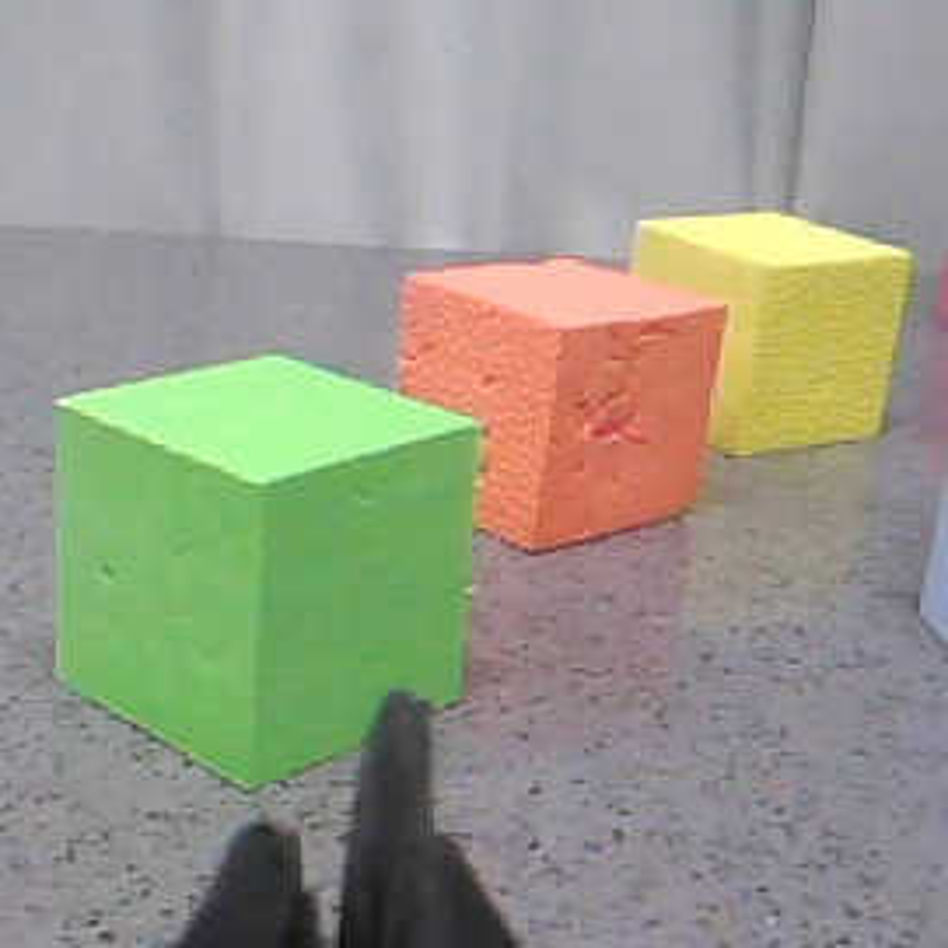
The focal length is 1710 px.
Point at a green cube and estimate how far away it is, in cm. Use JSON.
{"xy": [264, 515], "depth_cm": 30.0}
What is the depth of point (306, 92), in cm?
75.6
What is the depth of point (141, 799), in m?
0.32
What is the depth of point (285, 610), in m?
0.31
